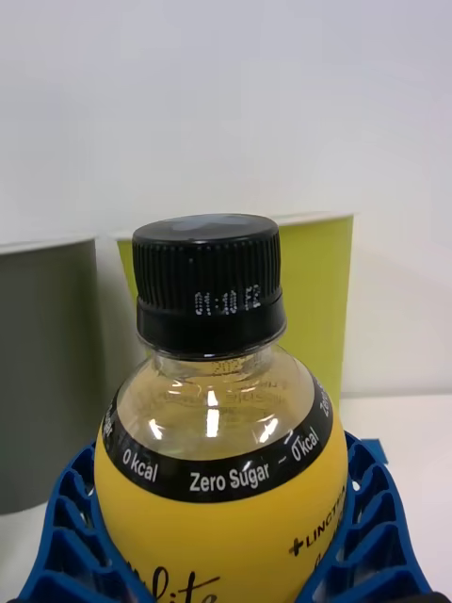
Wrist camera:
Which is farther out, the glossy plastic yellow bottle at x=221, y=490 or the spot at x=78, y=397? Use a full sentence. Answer: Depth comparison of the glossy plastic yellow bottle at x=221, y=490 and the spot at x=78, y=397: the farther is the spot at x=78, y=397.
Which one is more in the foreground, the spot at x=34, y=89 or the spot at x=193, y=562? Use a full sentence. Answer: Between the spot at x=34, y=89 and the spot at x=193, y=562, the one closer to the camera is the spot at x=193, y=562.
i need the depth for the spot at x=119, y=13
Use a full sentence. Answer: The depth at the spot at x=119, y=13 is 36.5 cm.
Is the spot at x=107, y=268 less than 100 cm out from the lens? (yes/no) Answer: yes
Report the point-to-point distance between the glossy plastic yellow bottle at x=221, y=490 and the spot at x=119, y=13. Use a full sentence. Answer: As the crow flies, the glossy plastic yellow bottle at x=221, y=490 to the spot at x=119, y=13 is 44.8 cm.
So how far away from us is the spot at x=55, y=68 in this picture? Use a full sentence. Answer: The spot at x=55, y=68 lies at roughly 38.4 cm from the camera.
What's the range from the camera to the spot at x=358, y=331? Use a full sentence. Answer: The spot at x=358, y=331 appears at a camera distance of 43.9 cm.
